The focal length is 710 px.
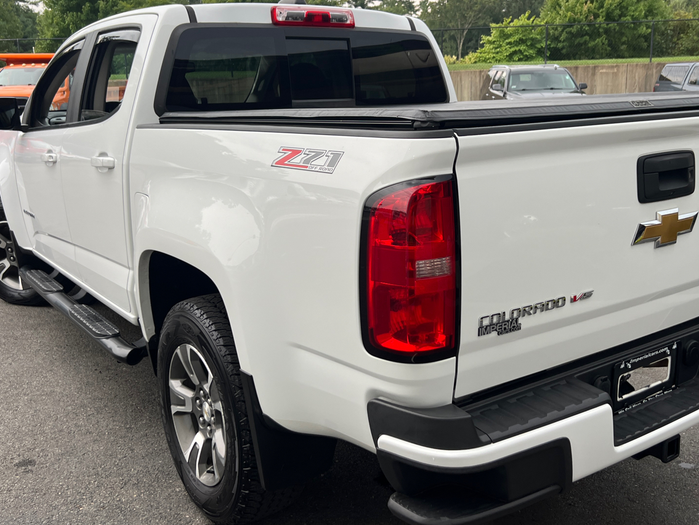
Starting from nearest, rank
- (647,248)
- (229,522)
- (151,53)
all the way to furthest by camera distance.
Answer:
1. (647,248)
2. (229,522)
3. (151,53)

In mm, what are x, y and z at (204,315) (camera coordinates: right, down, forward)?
(-533, 196, 2676)

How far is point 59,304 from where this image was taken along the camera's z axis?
4.30 meters

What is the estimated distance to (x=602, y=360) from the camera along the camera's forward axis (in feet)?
7.67

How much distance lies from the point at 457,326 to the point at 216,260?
3.11ft

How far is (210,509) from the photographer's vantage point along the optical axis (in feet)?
9.25

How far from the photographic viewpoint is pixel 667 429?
2.28 metres

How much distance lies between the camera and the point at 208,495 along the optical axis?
283 cm

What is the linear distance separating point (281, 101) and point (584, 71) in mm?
26868

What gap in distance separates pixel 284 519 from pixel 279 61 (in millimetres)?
2184

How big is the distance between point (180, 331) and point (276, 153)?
94cm

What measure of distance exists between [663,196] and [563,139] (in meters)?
0.50

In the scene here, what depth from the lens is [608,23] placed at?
29.9 m

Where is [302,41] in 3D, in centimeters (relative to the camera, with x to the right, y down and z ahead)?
(-24, -114, 371)

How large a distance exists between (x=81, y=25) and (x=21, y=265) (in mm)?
43009

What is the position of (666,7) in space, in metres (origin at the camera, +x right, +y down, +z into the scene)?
(20.06, -16.18, 44.14)

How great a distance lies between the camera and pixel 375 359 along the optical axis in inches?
76.8

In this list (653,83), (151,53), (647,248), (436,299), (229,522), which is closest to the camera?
(436,299)

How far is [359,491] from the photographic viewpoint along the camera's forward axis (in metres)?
3.12

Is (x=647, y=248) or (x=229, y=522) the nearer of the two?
(x=647, y=248)

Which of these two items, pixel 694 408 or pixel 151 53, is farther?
pixel 151 53

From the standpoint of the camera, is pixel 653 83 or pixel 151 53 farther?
pixel 653 83

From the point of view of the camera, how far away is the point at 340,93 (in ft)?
12.6
